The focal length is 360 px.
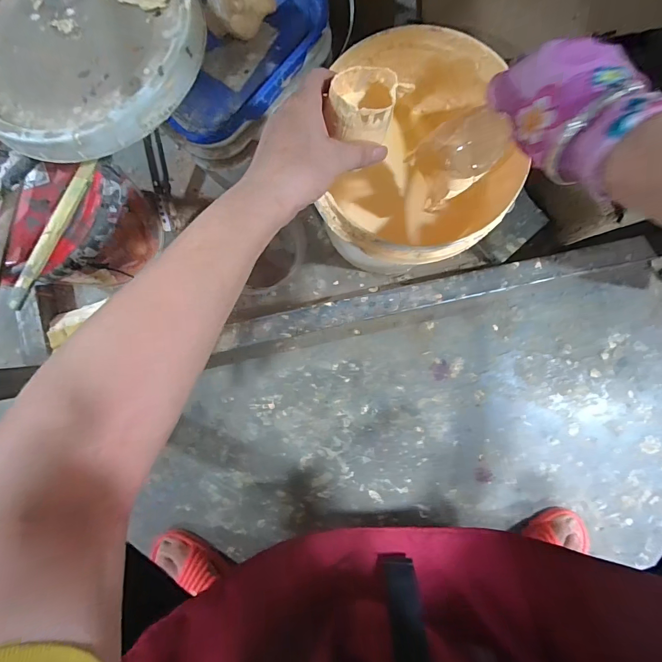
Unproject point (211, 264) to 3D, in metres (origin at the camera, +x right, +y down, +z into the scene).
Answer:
(-0.068, -0.038, 0.208)

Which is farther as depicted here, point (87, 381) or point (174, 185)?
point (174, 185)

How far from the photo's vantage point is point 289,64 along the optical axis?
36.4 cm

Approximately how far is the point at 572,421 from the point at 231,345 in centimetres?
54.0

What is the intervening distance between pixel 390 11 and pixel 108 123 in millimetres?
485

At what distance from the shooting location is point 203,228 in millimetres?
217

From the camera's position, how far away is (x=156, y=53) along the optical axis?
31.8 centimetres

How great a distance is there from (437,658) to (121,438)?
1.055 ft

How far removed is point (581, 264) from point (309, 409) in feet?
1.487

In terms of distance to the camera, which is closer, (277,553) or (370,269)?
(277,553)

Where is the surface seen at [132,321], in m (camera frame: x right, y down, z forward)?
(-0.100, -0.005, 0.184)

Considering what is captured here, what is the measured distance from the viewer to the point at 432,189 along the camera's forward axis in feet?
1.449

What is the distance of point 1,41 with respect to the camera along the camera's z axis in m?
0.340

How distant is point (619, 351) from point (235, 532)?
2.207ft

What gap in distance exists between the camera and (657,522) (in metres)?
0.567

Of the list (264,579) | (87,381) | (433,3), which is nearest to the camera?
(87,381)

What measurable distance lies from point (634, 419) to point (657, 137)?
1.769ft

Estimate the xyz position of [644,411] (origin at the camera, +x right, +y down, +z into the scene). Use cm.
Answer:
(49.6, 12.8, 57.7)

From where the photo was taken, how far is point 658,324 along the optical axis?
1.903 feet

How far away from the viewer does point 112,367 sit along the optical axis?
0.174 m

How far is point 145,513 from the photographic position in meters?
0.569

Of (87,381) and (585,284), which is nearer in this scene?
(87,381)

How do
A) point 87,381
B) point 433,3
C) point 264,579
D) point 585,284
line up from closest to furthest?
point 87,381, point 264,579, point 433,3, point 585,284
